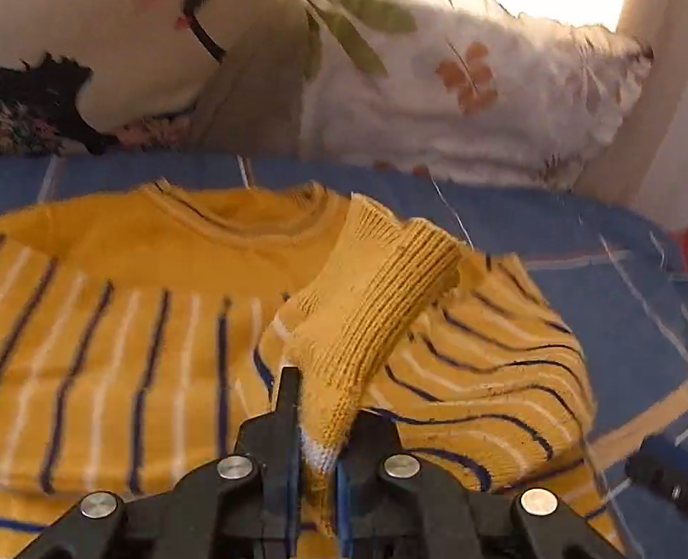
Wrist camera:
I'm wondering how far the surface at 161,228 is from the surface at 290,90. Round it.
It's about 21 centimeters.

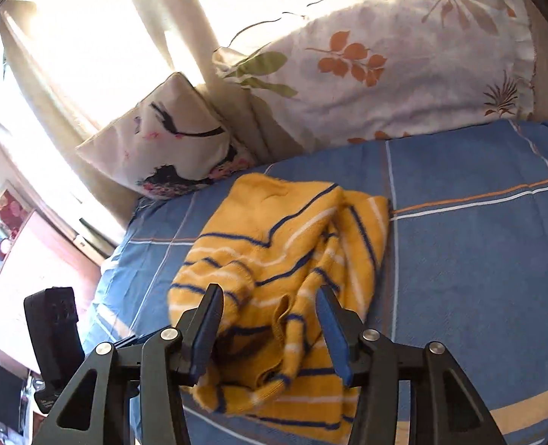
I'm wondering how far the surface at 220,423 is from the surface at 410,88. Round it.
It's about 42 centimeters.

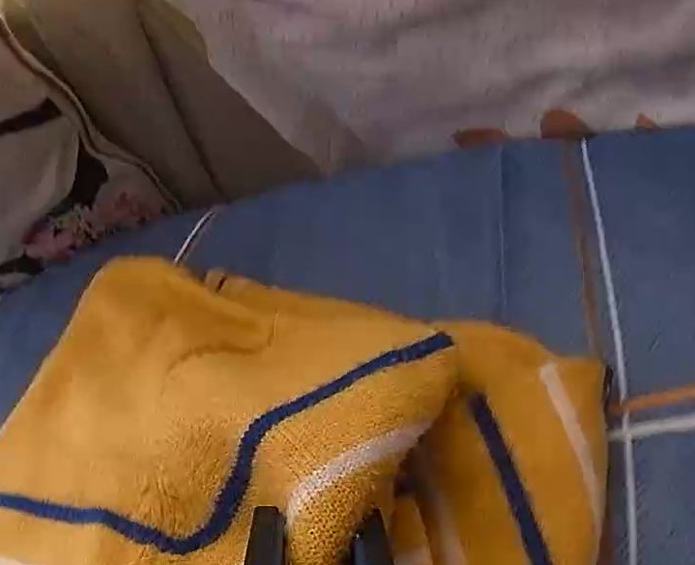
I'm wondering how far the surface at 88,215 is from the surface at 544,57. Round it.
It's about 28 centimeters.

